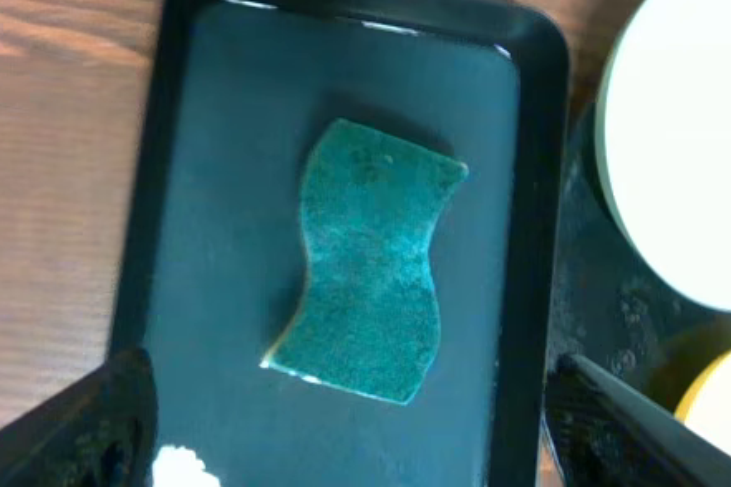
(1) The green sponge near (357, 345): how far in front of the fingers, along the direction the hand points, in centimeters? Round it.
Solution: 11cm
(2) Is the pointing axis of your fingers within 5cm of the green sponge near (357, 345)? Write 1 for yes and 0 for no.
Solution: 0
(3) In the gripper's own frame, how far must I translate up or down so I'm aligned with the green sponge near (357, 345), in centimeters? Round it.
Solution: down by 10cm
